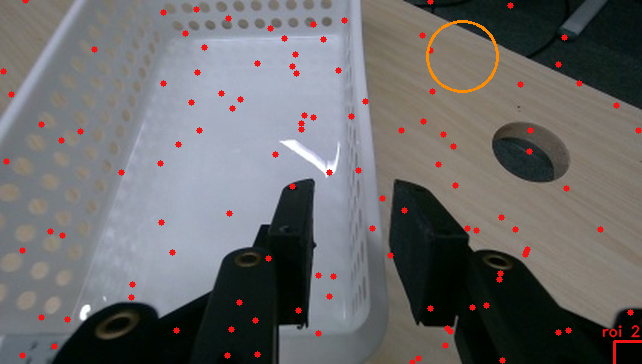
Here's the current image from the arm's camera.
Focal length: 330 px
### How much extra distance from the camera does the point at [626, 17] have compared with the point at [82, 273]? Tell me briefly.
Close to 40.8 inches.

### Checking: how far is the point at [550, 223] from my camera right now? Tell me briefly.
I'd say 7.8 inches.

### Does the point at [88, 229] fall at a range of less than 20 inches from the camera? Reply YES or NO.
YES

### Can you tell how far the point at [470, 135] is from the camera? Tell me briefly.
Its depth is about 9.1 inches.

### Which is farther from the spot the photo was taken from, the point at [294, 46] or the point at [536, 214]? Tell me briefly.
The point at [294, 46] is farther.

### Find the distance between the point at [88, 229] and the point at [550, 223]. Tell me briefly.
They're about 11.1 inches apart.

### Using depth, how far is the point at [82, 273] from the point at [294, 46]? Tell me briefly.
Estimated: 8.9 inches.

